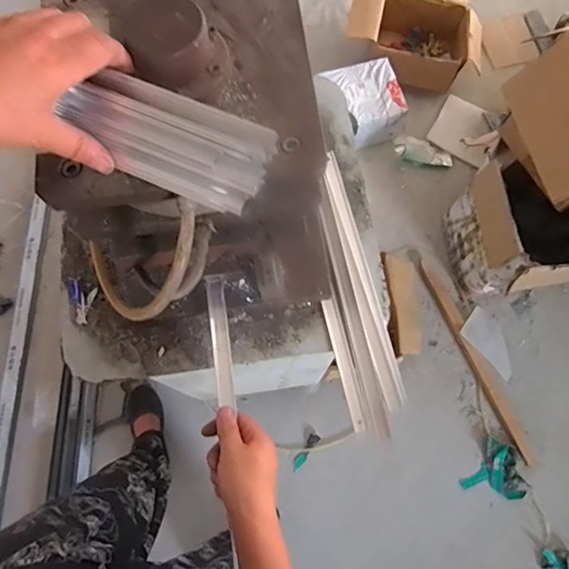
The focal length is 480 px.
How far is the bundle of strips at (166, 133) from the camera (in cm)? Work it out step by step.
Edge pixels: (58, 101), (264, 178)
Real span ≈ 16.0 cm
Span in pixels = √((264 - 58)² + (178 - 101)²) = 220 px
Depth = focal length · real span / span in pixels = 480 · 16.0 / 220 = 34.9 cm
